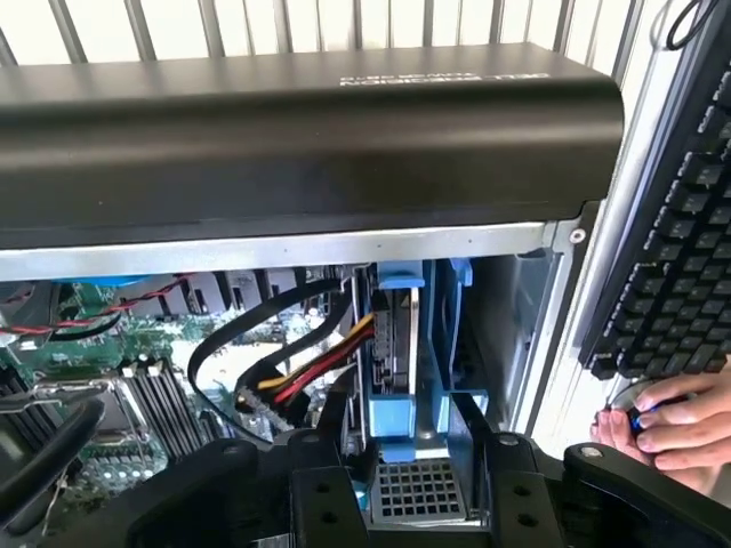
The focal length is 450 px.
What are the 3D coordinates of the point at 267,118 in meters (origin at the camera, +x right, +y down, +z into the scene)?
(-0.026, -0.043, 0.119)

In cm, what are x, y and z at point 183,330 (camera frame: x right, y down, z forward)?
(-14.4, 4.1, 35.5)

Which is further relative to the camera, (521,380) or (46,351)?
(46,351)

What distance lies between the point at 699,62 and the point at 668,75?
0.016m

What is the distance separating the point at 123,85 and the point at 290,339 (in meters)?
0.248

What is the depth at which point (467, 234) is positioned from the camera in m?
0.138

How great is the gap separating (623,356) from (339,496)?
38.1cm

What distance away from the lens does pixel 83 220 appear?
0.128m

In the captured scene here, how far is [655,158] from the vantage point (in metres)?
0.312

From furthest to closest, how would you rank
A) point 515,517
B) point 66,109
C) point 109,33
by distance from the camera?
point 109,33, point 66,109, point 515,517

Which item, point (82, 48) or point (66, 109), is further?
point (82, 48)

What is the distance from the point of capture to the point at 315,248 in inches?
5.45

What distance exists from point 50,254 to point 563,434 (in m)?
0.509

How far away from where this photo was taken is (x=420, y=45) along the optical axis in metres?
0.259

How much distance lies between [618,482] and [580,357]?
1.144ft

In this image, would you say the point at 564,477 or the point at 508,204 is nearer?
the point at 564,477

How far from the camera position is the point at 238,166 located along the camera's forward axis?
12.1cm

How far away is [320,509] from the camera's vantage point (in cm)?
7.9

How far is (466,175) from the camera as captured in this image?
12.6 centimetres

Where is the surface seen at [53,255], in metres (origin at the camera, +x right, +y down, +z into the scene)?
(-0.095, -0.007, 0.136)

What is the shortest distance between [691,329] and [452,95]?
35.3 cm

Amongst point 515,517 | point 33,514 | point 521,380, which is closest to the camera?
point 515,517

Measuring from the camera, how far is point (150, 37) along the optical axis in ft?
0.826
